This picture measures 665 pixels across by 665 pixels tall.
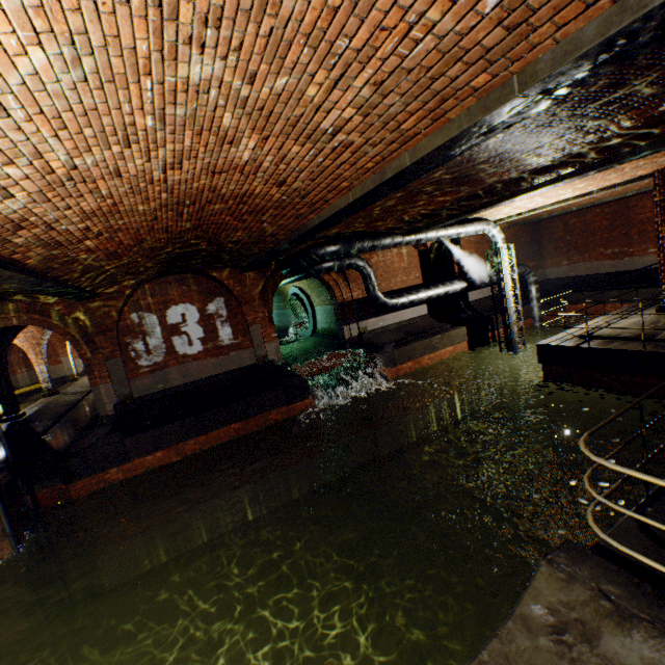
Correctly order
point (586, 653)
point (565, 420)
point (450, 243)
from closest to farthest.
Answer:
point (586, 653), point (565, 420), point (450, 243)

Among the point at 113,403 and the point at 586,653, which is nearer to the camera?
the point at 586,653

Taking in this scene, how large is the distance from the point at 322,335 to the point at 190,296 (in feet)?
28.2

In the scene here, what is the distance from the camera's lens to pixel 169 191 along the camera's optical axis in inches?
166

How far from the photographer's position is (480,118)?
109 inches

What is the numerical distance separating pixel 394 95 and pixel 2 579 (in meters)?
11.7

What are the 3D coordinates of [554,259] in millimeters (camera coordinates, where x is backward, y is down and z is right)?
(-21422, -4720, 14292)

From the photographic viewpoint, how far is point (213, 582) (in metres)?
10.1

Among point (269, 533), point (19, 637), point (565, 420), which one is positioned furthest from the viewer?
point (269, 533)

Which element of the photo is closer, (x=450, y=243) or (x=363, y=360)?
(x=363, y=360)

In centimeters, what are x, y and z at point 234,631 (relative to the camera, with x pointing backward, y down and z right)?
(-884, 794, -261)

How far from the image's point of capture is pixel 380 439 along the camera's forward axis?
14047 mm

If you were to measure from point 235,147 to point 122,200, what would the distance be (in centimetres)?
180

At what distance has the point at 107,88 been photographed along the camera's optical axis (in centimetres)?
220

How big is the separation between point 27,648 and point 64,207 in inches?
404

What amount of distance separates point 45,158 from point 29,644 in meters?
10.9

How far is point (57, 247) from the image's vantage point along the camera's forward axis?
495 centimetres

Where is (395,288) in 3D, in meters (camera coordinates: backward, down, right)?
(-16.81, -2.23, 3.18)

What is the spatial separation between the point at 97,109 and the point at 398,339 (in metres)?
14.1

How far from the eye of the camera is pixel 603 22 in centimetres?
196

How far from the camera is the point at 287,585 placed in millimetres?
9883

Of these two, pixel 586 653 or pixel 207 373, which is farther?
pixel 207 373

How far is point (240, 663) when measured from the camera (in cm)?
816
